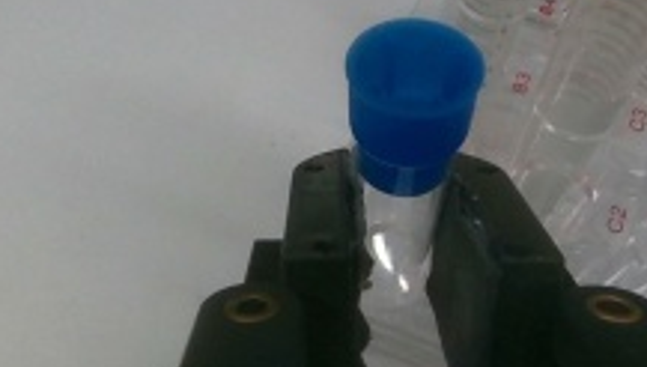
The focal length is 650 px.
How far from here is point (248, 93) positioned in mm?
220

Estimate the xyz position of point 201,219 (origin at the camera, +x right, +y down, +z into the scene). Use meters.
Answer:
(-0.037, 0.011, 0.197)

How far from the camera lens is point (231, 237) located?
0.194 meters

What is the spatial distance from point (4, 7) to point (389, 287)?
0.693 ft

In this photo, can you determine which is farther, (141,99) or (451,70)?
(141,99)

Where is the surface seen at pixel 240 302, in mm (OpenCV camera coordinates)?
(-9, 13, 73)

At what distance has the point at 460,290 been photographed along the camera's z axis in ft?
0.276

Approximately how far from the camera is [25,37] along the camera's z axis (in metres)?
0.234

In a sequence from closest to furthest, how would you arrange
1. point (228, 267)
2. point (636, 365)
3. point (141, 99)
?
point (636, 365), point (228, 267), point (141, 99)

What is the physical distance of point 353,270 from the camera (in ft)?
0.256

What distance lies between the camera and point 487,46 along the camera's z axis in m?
0.145

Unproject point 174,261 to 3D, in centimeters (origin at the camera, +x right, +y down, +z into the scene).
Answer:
(-4.3, 2.3, 19.0)

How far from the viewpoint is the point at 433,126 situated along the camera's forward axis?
0.232 ft

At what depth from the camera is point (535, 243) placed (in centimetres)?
7.7

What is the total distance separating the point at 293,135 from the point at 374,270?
4.78 inches

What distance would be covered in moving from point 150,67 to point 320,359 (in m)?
0.172

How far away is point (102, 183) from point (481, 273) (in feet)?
0.505

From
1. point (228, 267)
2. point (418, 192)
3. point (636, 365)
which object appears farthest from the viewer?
point (228, 267)

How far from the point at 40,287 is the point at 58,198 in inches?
1.15

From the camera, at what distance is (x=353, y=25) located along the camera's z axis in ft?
0.772

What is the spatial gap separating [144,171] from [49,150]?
0.033 m

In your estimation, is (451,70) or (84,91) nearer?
(451,70)

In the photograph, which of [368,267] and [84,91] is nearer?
[368,267]
